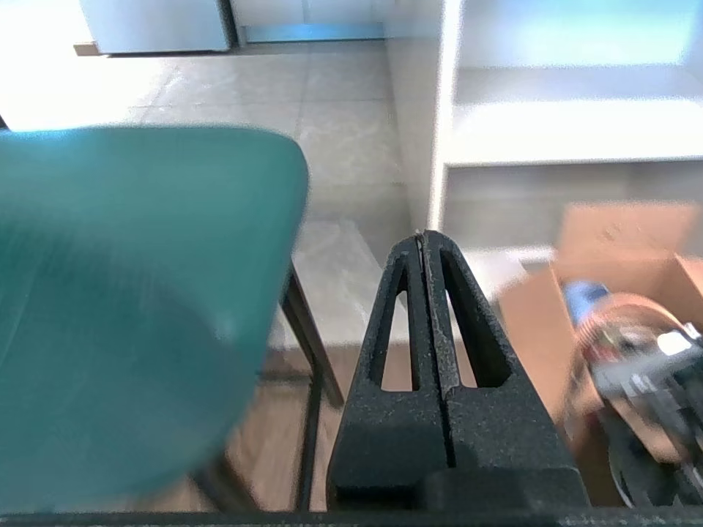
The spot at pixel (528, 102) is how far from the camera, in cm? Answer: The spot at pixel (528, 102) sits about 87.0 centimeters away.
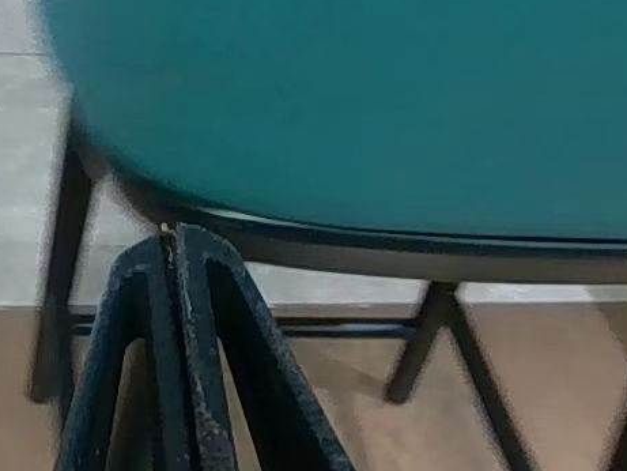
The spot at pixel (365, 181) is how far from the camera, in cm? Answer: The spot at pixel (365, 181) sits about 32.5 centimeters away.
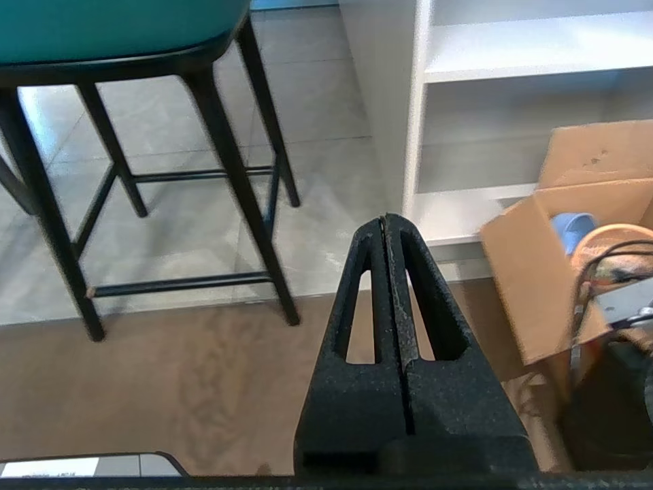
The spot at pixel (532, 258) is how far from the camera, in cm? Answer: The spot at pixel (532, 258) sits about 73.0 centimeters away.
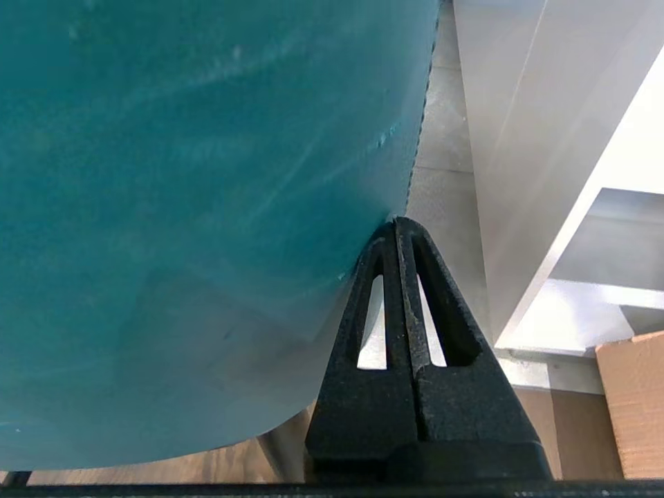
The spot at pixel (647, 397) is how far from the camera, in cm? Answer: The spot at pixel (647, 397) sits about 59.7 centimeters away.
